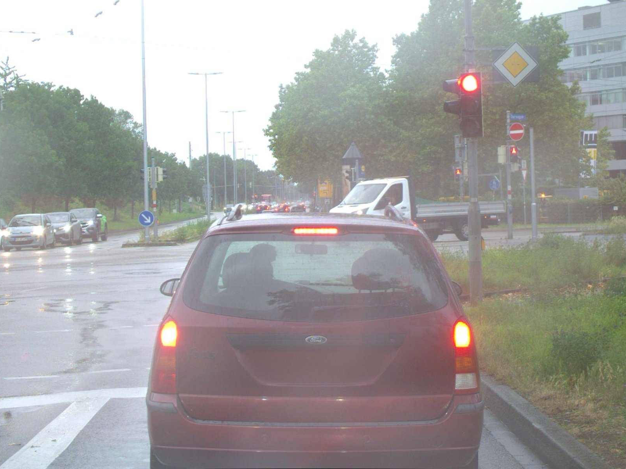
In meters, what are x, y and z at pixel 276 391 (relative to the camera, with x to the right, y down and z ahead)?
(-0.17, 0.71, 6.08)

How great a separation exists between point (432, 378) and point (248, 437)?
872 mm

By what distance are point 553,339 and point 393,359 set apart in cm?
614

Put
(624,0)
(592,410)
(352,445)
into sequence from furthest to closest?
1. (592,410)
2. (624,0)
3. (352,445)

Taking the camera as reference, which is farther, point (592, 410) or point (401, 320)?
point (592, 410)

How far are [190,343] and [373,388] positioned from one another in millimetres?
1097

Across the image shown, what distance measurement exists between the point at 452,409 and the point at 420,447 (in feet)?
0.80

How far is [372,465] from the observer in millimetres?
6057

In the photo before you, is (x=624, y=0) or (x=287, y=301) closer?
(x=287, y=301)

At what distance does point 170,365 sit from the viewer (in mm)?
6152

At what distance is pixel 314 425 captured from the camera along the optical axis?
6.08 m

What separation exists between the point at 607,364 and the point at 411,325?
3948 mm

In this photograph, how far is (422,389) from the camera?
6085 millimetres

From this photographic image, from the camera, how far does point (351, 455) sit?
239 inches

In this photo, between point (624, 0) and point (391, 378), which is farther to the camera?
point (624, 0)

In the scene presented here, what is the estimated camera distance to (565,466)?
764cm

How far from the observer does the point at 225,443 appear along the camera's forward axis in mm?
6014

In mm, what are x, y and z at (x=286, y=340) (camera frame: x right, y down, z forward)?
(-118, 478, 6090)

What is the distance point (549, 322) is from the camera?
13.2 metres

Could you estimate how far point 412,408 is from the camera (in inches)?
239

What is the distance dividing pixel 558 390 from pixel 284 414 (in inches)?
168

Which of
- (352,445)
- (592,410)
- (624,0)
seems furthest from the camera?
(592,410)

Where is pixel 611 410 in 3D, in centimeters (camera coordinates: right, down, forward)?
(196, 115, 883)
